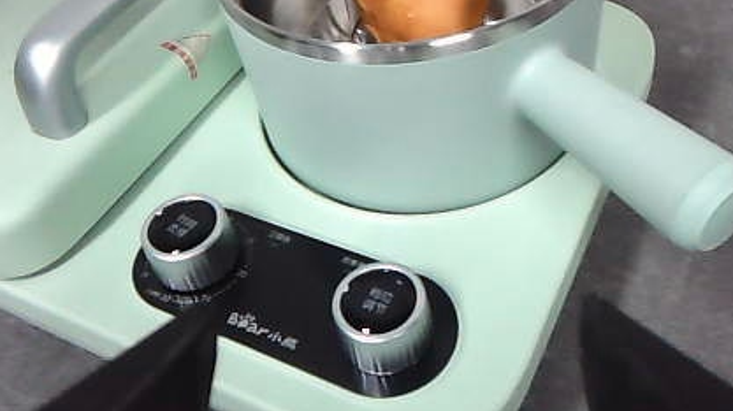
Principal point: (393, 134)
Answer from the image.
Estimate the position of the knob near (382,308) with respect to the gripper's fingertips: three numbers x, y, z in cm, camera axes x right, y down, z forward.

-0.5, 2.9, 14.5

